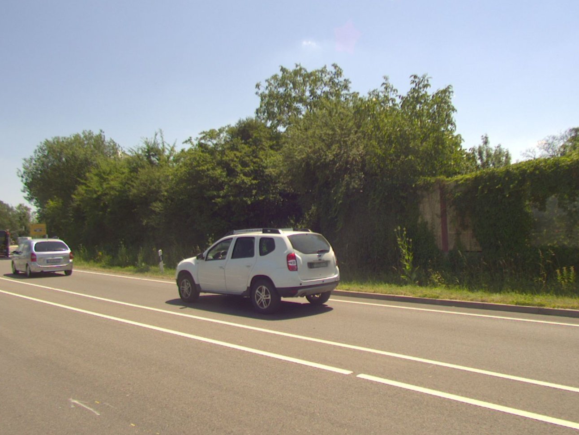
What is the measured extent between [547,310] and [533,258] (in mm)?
3371

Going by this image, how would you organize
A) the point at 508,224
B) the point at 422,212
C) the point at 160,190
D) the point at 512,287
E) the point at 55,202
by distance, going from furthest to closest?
the point at 55,202 → the point at 160,190 → the point at 422,212 → the point at 508,224 → the point at 512,287

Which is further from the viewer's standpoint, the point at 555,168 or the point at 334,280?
the point at 555,168

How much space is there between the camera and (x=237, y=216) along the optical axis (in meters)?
23.0

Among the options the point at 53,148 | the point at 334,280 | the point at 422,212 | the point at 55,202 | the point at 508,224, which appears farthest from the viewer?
the point at 55,202

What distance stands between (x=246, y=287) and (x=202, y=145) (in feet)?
50.1

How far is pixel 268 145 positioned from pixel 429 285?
16013mm

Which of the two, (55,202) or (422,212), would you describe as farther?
(55,202)

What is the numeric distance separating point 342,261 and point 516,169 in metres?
6.56

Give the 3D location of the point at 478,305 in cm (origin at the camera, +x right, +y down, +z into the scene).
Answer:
(379, 171, 890)

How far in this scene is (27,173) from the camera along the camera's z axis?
136 feet

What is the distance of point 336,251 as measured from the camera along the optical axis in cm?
769

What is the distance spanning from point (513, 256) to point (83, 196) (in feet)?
126

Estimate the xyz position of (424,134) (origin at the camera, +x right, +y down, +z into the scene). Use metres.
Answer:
(4.71, -2.79, 15.67)

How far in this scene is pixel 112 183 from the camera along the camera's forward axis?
32.0 metres

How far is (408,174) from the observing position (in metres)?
15.3

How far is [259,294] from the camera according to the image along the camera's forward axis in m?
8.85

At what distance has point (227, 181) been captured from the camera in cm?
2193

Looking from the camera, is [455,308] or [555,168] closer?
[455,308]

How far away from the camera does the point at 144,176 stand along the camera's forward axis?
27.2 m

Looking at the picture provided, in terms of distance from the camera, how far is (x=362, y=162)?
15307 millimetres

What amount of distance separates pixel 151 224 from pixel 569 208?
20.7m

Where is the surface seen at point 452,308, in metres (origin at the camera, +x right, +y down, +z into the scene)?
(3.25, 1.75, 8.83)
